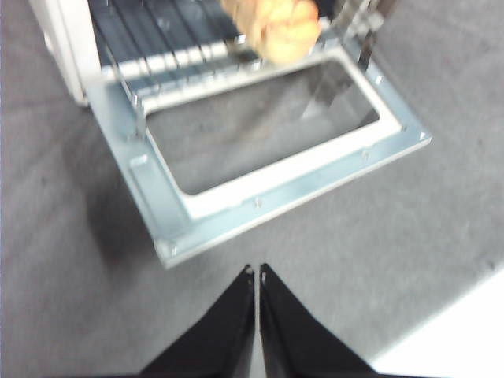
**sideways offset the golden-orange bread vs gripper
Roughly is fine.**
2cm to the right

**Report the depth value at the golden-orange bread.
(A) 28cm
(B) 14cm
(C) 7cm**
A

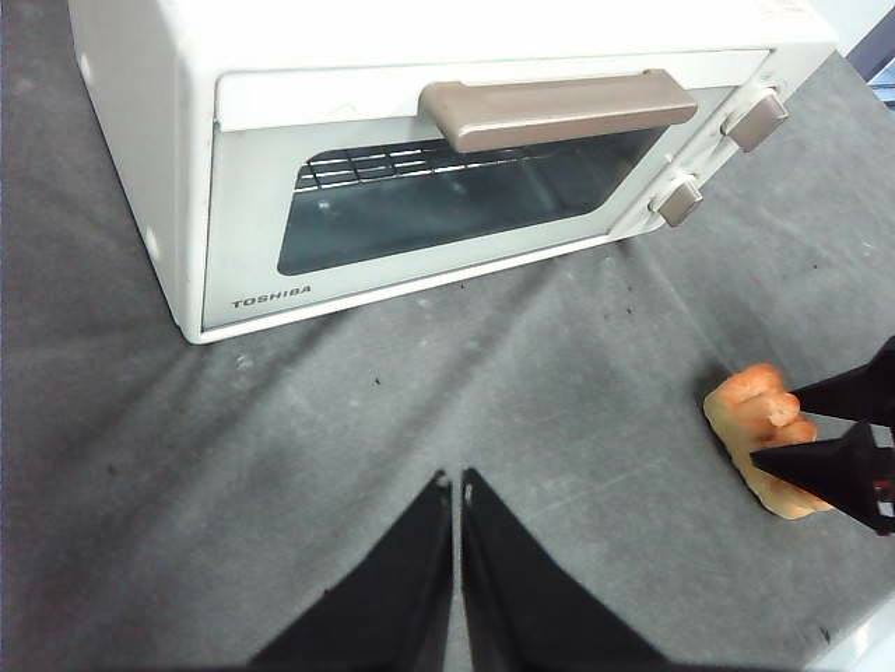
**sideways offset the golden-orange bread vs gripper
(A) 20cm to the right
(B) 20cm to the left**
A

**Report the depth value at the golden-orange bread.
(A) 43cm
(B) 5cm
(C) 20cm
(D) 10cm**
A

